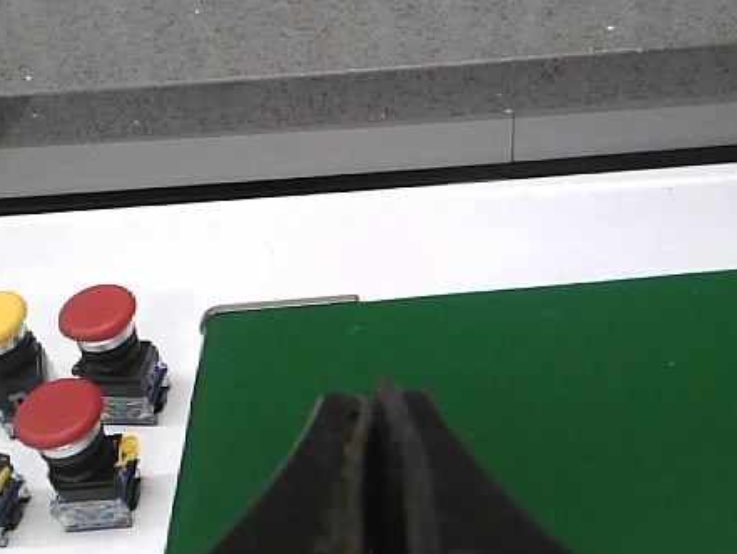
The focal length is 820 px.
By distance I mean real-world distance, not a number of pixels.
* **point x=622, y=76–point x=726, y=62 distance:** 2.5 in
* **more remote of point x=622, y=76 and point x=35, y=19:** Point x=35, y=19
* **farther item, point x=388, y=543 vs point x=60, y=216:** Point x=60, y=216
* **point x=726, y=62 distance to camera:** 20.7 in
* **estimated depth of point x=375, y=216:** 22.4 in
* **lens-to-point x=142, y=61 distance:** 22.2 in
